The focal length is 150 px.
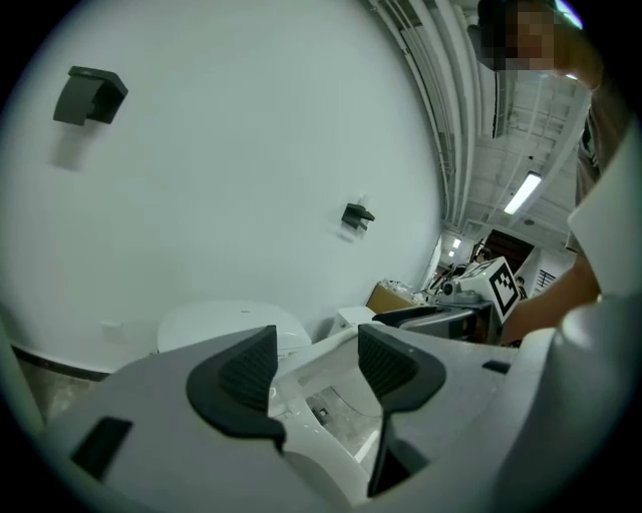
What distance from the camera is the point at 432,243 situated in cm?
341.2

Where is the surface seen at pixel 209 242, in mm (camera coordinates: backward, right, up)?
(-422, -352, 32)

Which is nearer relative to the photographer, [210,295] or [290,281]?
[210,295]

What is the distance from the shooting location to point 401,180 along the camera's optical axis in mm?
1118

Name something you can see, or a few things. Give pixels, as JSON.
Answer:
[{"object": "black bracket", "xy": [90, 94]}, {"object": "strip light", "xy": [525, 192]}]

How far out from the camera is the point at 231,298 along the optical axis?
532 mm

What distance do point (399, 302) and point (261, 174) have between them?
144.1 cm

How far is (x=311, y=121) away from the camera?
18.87 inches

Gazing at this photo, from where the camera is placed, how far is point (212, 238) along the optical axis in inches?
16.72

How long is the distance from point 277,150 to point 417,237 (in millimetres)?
2283

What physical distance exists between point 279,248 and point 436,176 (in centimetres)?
272.7

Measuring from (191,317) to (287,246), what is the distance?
43.2 centimetres

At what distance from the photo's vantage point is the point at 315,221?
0.68m

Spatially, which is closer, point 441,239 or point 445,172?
point 445,172

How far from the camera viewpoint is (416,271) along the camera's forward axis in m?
2.96

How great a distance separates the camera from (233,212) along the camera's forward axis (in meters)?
0.44

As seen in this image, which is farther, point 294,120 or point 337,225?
point 337,225

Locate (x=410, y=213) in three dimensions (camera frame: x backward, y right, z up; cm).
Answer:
(-150.9, 101.2, 43.6)
